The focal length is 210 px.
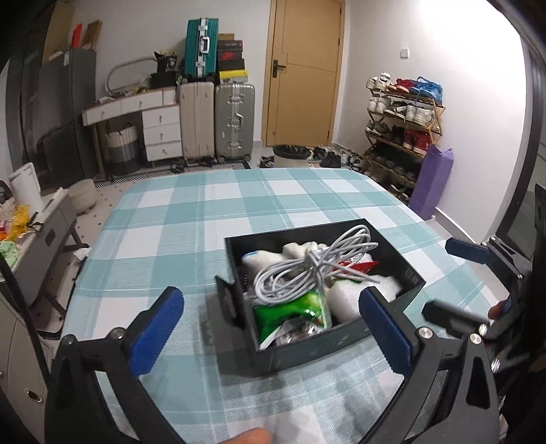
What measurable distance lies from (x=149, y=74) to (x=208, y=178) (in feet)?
5.469

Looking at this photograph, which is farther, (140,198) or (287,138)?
(287,138)

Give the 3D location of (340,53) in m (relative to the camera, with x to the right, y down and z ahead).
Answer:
(0.815, -2.091, 1.771)

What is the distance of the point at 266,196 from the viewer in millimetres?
436

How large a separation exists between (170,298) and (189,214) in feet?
0.953

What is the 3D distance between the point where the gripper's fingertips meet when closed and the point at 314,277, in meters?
0.064

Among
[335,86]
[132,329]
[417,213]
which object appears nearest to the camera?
[132,329]

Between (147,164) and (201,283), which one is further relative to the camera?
(147,164)

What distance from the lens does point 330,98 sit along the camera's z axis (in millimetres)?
2160

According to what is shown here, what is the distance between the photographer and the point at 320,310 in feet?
0.527

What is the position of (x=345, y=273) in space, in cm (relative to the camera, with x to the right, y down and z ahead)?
(7.2, 4.6, 19.4)

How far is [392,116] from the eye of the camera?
4.039ft

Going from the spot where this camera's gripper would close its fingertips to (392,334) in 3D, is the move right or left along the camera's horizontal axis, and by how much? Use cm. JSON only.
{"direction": "right", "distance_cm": 5.2}

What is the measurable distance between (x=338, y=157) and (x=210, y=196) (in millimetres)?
1722

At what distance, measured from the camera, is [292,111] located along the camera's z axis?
2.170 m

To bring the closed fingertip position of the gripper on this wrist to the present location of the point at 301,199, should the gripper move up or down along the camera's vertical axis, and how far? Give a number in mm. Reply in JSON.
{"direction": "up", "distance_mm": 92}

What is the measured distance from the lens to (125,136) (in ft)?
4.559

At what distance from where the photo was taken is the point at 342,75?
1.968 meters

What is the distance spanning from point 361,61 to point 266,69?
42.76 inches

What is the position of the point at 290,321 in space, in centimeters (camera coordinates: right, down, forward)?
(1.6, 8.0, 16.4)

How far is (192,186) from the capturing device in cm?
45.4

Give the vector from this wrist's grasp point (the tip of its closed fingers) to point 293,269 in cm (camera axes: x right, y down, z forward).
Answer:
(2.1, 0.6, 7.0)

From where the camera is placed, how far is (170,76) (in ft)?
4.217

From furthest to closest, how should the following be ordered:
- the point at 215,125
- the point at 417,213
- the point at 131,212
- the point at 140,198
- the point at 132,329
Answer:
the point at 215,125 → the point at 417,213 → the point at 140,198 → the point at 131,212 → the point at 132,329

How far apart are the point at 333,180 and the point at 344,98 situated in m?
2.272

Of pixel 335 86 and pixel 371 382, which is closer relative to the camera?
pixel 371 382

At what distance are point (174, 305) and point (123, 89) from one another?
7.709 ft
